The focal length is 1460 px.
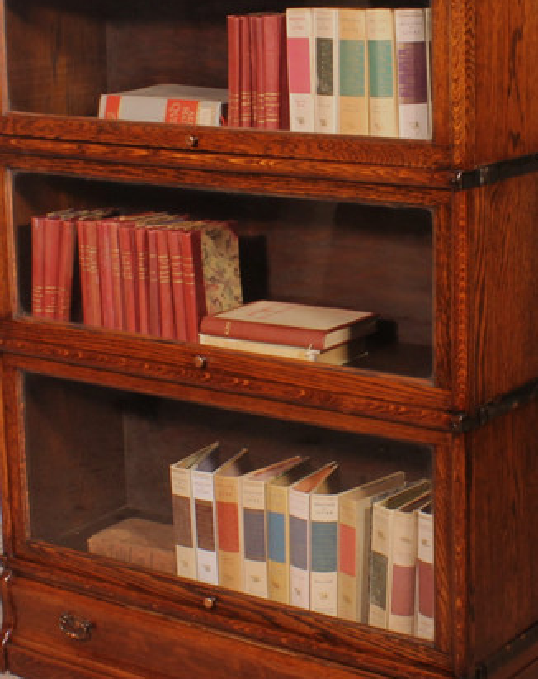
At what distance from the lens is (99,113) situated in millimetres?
2726

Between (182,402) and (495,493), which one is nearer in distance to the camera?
(495,493)

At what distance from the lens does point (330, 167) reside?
2334 mm

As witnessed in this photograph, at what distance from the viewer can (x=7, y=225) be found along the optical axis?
9.05ft

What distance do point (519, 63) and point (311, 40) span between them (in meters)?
0.35

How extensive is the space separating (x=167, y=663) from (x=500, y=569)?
2.29ft

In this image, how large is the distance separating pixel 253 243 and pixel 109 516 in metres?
0.67

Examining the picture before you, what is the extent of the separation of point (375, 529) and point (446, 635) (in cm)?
24

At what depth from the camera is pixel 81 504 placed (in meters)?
2.97

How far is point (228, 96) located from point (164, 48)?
275 mm

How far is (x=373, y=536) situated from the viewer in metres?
2.52

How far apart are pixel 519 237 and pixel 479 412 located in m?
0.29

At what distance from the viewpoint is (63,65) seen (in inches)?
109

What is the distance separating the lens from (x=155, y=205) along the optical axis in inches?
107

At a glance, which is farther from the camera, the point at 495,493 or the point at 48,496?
the point at 48,496

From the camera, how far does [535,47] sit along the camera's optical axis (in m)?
2.31

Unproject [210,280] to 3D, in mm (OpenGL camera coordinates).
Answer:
(-107, 109, -2671)

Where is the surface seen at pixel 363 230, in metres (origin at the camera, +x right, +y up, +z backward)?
(0.16, 0.18, -2.47)

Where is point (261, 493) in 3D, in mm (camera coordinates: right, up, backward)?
(-14, -279, -2650)

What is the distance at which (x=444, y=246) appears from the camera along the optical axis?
224cm
